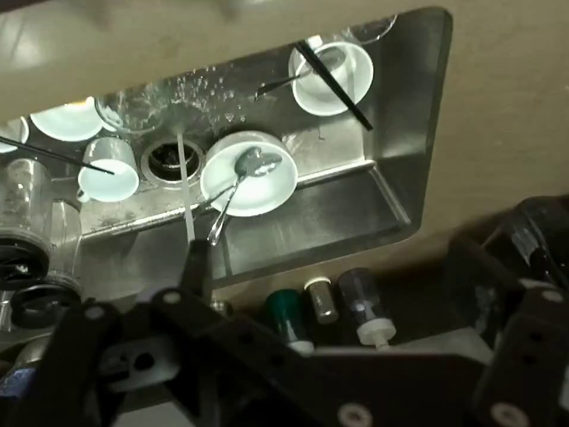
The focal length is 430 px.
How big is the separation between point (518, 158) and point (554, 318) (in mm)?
618

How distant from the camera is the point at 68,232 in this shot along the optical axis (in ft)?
2.294

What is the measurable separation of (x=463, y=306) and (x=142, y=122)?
621 millimetres

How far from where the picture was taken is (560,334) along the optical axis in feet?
0.326

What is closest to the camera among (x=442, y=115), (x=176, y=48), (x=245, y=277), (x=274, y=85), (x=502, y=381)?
(x=502, y=381)

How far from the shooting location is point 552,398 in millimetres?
77

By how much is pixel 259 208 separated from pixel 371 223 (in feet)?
0.658

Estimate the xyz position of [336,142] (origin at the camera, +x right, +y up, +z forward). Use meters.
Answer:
(0.094, 0.130, 0.804)

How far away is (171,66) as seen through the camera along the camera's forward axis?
1.357ft

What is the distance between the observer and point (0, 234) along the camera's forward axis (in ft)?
1.753

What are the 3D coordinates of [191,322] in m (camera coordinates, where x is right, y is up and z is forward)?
(-0.023, -0.026, 0.104)

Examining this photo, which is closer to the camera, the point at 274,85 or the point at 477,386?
the point at 477,386

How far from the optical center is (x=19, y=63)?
1.235ft

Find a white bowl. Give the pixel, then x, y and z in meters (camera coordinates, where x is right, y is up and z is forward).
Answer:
(252, 182), at (-0.058, 0.055, 0.776)

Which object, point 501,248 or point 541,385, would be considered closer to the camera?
point 541,385

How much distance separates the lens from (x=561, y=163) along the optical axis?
690 millimetres

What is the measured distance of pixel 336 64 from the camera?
0.645 metres

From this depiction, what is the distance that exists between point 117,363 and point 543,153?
70.6cm
